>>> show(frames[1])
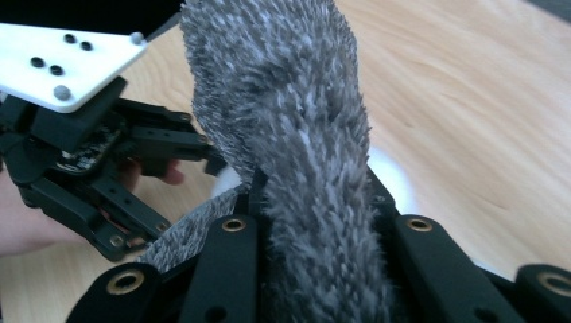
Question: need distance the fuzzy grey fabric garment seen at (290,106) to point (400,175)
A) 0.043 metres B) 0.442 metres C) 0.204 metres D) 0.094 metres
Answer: C

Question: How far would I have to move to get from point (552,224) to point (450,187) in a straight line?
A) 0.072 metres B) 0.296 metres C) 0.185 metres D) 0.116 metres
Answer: A

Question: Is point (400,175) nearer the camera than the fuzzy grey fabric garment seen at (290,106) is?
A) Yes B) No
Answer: B

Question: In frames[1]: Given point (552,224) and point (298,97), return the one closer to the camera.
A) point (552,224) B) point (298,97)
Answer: B

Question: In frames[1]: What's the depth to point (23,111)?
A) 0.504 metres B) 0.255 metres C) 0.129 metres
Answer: C

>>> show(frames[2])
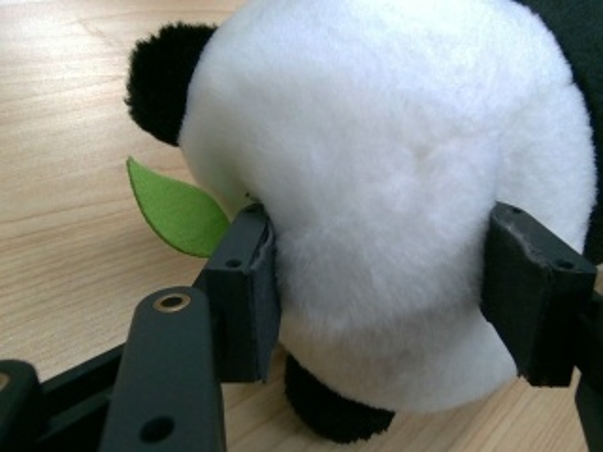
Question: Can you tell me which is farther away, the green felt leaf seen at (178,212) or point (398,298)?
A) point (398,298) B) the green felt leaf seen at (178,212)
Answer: B

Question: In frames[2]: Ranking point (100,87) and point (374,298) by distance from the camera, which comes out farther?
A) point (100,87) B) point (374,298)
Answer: A

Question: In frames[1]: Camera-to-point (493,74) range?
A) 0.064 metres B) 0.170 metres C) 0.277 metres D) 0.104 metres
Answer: C

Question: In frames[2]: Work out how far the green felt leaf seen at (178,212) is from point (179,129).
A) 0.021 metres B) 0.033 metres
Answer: A

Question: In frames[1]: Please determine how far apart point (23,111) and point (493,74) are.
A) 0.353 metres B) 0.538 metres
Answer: A

